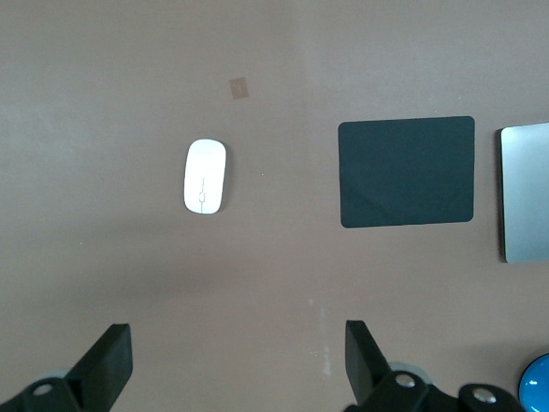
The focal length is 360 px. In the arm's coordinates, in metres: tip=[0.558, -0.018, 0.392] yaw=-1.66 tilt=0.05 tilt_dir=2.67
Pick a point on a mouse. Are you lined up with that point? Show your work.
Mouse: pixel (205, 176)
Where the gripper would land: (261, 197)
Error right in the picture ≈ -0.084 m
Error up in the picture ≈ 0.034 m
Picture right, in the arm's axes = (cos(yaw), sin(yaw)) = (cos(-1.66), sin(-1.66)) = (-0.089, -0.996)
Picture up, in the arm's axes = (-sin(yaw), cos(yaw)) = (0.996, -0.089)
Move = error right · picture right + error up · picture up = -0.084 · (-0.089, -0.996) + 0.034 · (0.996, -0.089) = (0.041, 0.081) m
Goal = tip + move = (0.558, -0.018) + (0.041, 0.081) = (0.599, 0.063) m
Length of the move = √(0.041² + 0.081²) = 0.091 m
Lined up (within 0.02 m)? 0.091 ≥ 0.02, so no
